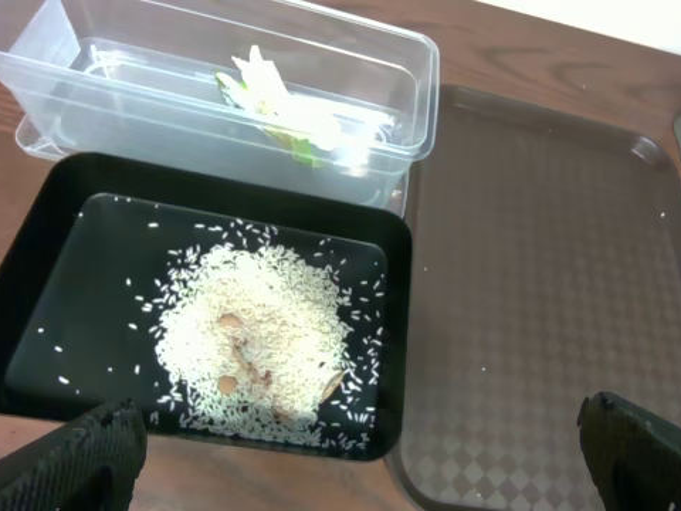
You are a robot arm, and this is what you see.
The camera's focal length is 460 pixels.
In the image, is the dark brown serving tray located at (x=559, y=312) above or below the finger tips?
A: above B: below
A

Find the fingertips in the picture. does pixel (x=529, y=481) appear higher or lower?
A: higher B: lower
B

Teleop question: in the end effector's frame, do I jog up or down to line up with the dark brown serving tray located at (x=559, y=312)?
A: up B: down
B

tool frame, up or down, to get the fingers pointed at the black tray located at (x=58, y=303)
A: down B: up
A

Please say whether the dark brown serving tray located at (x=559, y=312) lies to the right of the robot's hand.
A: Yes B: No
A

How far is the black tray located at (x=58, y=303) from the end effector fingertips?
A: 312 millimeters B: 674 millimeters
A

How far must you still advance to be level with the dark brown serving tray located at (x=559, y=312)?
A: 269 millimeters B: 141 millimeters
A

